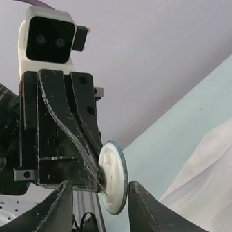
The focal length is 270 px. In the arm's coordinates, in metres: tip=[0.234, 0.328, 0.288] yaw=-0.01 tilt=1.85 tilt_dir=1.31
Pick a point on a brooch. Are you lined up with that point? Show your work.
Brooch: pixel (112, 176)
Where the gripper would land if lowered straight down: (108, 193)
Gap right in the picture ≈ 0.007 m
Gap up in the picture ≈ 0.006 m
Picture right, in the arm's axes = (cos(yaw), sin(yaw)) = (cos(-0.01), sin(-0.01)) = (1.000, -0.010)
Picture up, in the arm's axes = (-sin(yaw), cos(yaw)) = (0.010, 1.000)
Move = gap right × picture right + gap up × picture up = 0.007 × (1.000, -0.010) + 0.006 × (0.010, 1.000) = (0.007, 0.006) m
New position = tip + move = (0.234, 0.328) + (0.007, 0.006) = (0.241, 0.334) m
Length of the move = √(0.007² + 0.006²) = 0.009 m
Lined up (within 0.02 m)? 0.009 < 0.02, so yes
